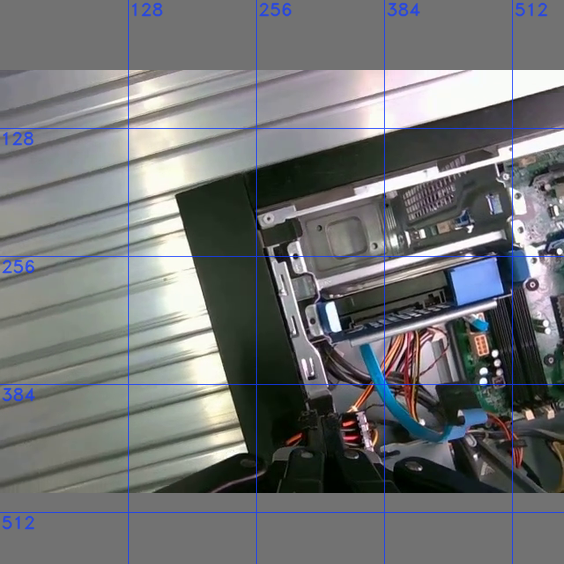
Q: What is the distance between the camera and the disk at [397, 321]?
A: From the viewpoint of this photo, the disk at [397, 321] is 20.1 centimeters away.
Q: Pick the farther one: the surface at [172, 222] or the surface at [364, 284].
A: Between the surface at [172, 222] and the surface at [364, 284], the more distant from the lens is the surface at [172, 222].
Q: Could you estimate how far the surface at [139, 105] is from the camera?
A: In camera coordinates, the surface at [139, 105] has a depth of 34.3 centimeters.
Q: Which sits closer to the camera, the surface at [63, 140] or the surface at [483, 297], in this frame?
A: Checking the surface at [63, 140] against the surface at [483, 297], the one with less depth is the surface at [483, 297].
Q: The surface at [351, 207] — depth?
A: In this image, the depth of the surface at [351, 207] is roughly 34.3 centimeters.
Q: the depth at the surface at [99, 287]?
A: The distance between the camera and the surface at [99, 287] comes out to 35.0 centimeters.
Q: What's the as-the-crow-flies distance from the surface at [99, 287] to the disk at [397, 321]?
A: Measured in 3D, the distance from the surface at [99, 287] to the disk at [397, 321] is 29.2 centimeters.
